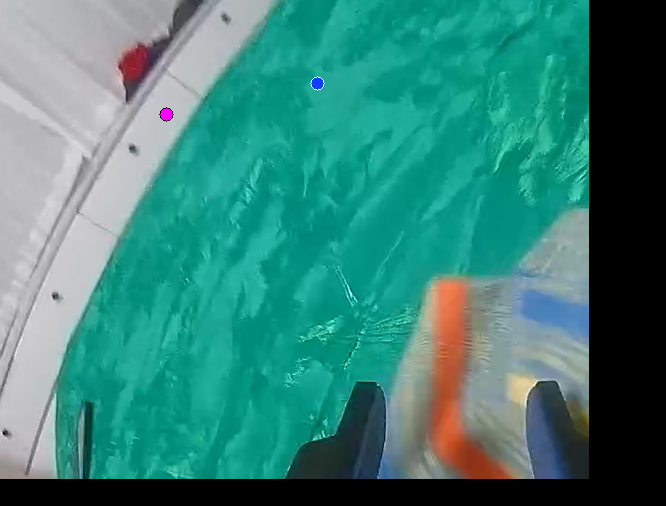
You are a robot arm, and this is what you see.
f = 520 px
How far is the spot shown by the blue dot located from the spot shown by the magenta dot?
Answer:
156.1 cm
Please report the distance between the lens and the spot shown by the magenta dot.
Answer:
192.2 cm
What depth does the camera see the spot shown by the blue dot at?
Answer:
48.6 cm
